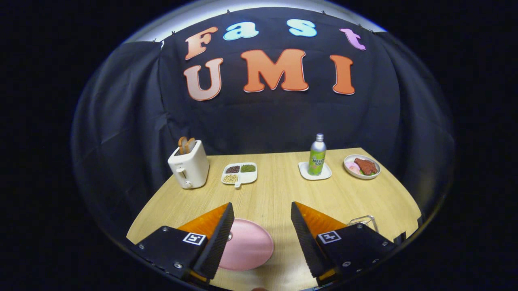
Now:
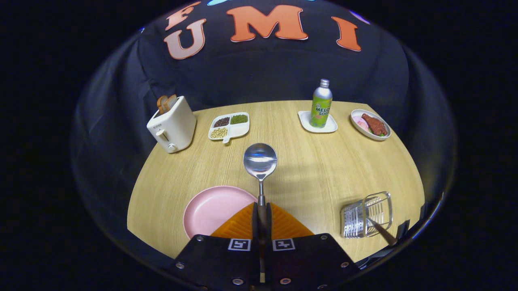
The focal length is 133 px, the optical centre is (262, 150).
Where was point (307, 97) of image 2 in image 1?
[307, 148]
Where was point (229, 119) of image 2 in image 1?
[239, 167]
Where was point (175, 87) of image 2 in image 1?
[189, 127]
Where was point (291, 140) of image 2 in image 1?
[292, 186]
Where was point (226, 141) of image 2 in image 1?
[237, 186]
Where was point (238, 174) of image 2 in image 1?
[247, 213]
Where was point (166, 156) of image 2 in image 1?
[179, 190]
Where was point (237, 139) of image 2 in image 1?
[247, 185]
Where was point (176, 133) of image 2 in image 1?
[193, 173]
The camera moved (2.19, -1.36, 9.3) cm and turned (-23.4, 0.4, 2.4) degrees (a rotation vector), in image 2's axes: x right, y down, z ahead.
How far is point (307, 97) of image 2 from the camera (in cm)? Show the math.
Same point in image 1: (307, 148)
Lens distortion: too large to triangulate
Depth by eye ≈ 64.2 cm
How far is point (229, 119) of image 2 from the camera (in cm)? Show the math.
Same point in image 1: (239, 167)
Lens distortion: too large to triangulate
Depth by eye ≈ 53.9 cm
